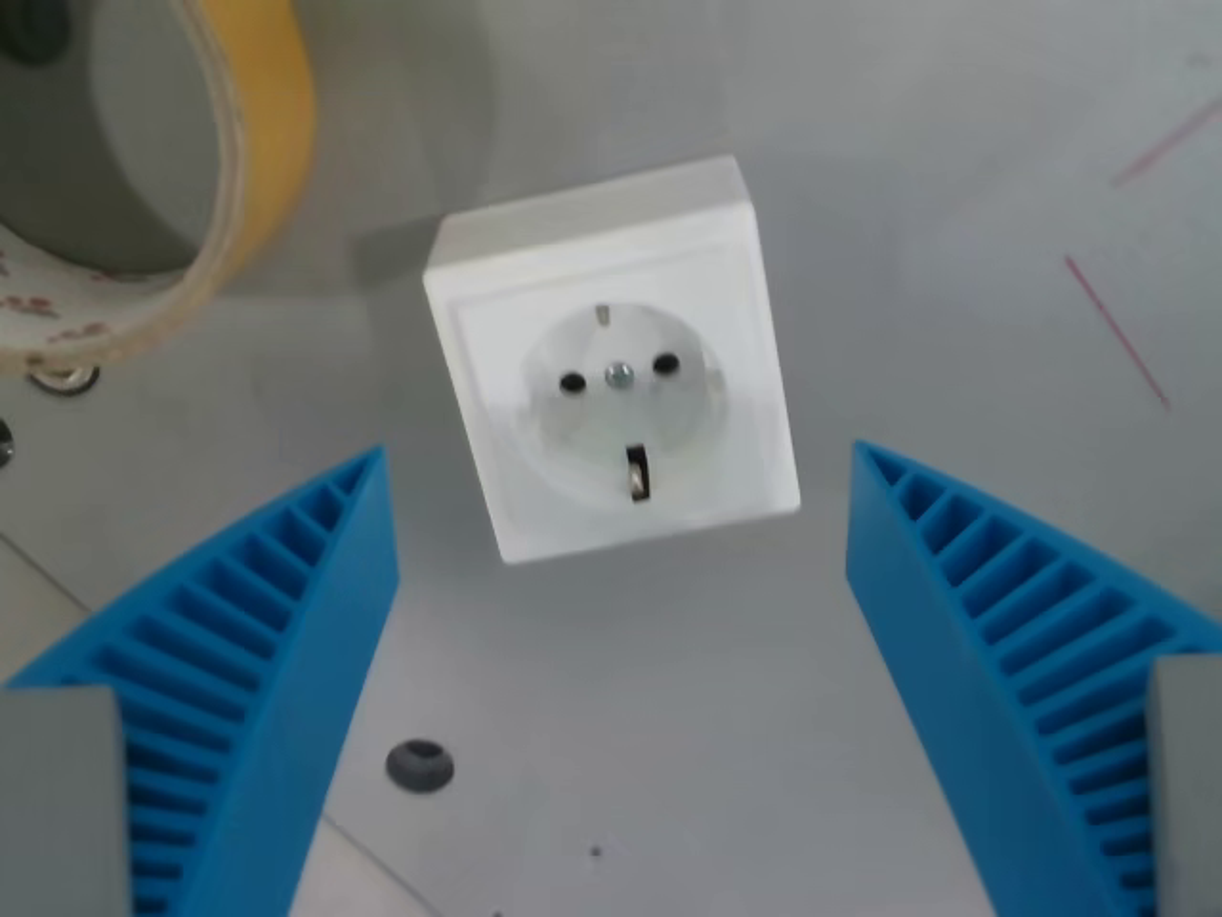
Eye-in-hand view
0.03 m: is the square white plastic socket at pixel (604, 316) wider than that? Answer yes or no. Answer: yes
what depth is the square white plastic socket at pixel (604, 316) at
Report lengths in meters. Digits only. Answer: 0.22
